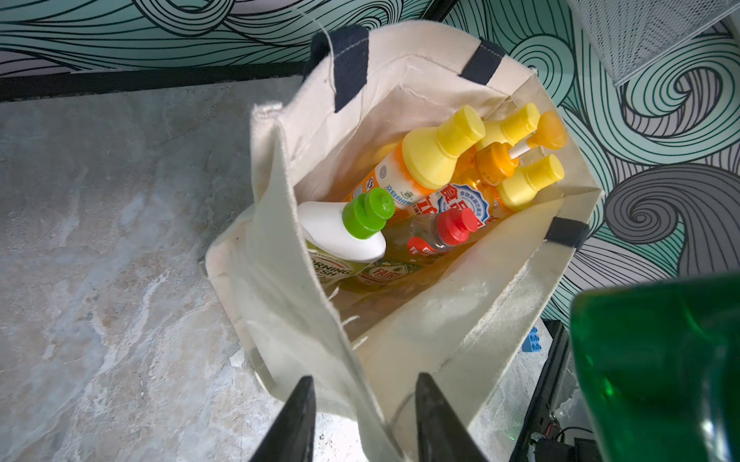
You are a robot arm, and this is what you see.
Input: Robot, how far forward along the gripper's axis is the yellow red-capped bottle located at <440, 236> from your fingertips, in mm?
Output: Around 146 millimetres to go.
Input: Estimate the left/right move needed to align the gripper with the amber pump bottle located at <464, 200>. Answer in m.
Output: From here, 0.095 metres right.
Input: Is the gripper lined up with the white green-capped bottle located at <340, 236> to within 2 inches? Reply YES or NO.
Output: YES
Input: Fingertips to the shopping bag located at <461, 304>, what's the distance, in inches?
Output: It measures 4.6 inches.
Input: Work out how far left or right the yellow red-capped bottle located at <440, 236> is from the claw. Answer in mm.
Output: Should be 68 millimetres right.
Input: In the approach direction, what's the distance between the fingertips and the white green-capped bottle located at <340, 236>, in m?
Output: The white green-capped bottle located at <340, 236>: 0.134 metres.
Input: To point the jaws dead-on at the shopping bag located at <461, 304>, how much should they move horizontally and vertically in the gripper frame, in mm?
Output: Move the gripper 70 millimetres right and 39 millimetres down.
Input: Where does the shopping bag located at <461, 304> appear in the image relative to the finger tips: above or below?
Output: The shopping bag located at <461, 304> appears above the finger tips in the image.
